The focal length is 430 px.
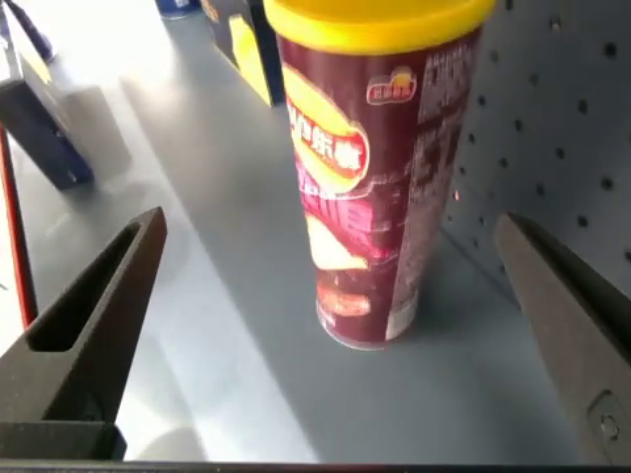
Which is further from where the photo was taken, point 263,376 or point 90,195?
point 90,195

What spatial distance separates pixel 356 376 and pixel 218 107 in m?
0.297

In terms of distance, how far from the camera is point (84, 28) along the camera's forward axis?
55.5cm

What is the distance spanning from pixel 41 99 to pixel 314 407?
1.024ft

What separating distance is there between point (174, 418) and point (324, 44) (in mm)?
238

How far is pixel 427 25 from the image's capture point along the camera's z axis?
4.29 inches

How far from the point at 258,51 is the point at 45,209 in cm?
23.6

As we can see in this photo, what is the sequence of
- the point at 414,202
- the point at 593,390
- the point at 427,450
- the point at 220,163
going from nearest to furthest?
the point at 593,390
the point at 414,202
the point at 427,450
the point at 220,163

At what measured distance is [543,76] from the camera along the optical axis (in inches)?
7.75

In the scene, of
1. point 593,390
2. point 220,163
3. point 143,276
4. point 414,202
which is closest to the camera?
point 593,390

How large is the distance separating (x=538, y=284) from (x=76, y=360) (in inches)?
3.86

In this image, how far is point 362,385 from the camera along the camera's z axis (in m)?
0.268

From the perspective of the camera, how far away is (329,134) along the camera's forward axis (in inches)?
5.60

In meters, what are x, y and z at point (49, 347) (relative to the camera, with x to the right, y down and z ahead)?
(-0.050, 0.021, 0.078)

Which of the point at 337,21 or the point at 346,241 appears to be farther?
the point at 346,241

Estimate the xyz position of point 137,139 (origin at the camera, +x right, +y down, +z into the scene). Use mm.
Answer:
(-175, -95, 415)

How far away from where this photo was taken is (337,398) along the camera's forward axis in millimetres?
264

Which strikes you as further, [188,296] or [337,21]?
[188,296]

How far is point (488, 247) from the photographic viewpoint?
11.28 inches

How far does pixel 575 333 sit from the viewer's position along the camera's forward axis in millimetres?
88

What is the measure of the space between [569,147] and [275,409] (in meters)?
0.214

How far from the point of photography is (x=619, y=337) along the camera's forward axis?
8.3cm

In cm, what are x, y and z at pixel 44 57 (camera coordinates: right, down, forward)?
(-33.0, -21.8, 50.6)
